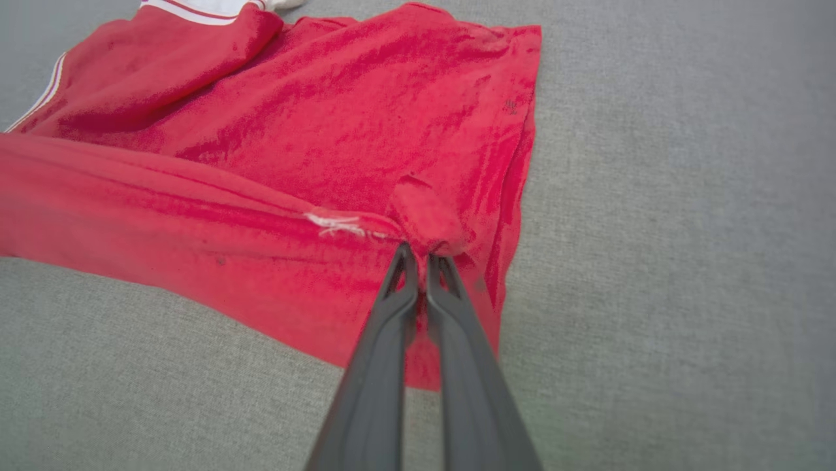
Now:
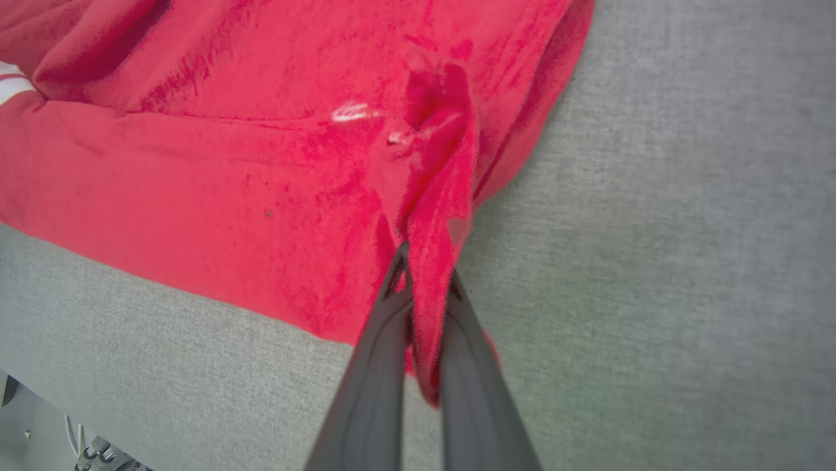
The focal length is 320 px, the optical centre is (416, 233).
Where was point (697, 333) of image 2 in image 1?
[594, 363]
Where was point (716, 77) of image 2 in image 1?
[598, 195]
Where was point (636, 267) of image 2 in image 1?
[552, 314]
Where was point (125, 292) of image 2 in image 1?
[110, 318]
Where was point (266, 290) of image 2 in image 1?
[262, 322]
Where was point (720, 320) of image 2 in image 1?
[609, 354]
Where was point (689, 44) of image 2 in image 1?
[581, 173]
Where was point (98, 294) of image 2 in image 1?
[78, 319]
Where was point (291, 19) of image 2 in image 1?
[317, 119]
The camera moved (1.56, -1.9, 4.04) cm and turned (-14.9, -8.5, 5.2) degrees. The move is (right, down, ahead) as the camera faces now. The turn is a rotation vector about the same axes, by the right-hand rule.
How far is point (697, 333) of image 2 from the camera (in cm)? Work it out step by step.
Same point in image 1: (594, 363)
Lens distortion: too large to triangulate
Depth ≈ 10.2 cm
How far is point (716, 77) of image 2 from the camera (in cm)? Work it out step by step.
Same point in image 1: (598, 195)
Lens distortion: too large to triangulate
Depth ≈ 10.6 cm
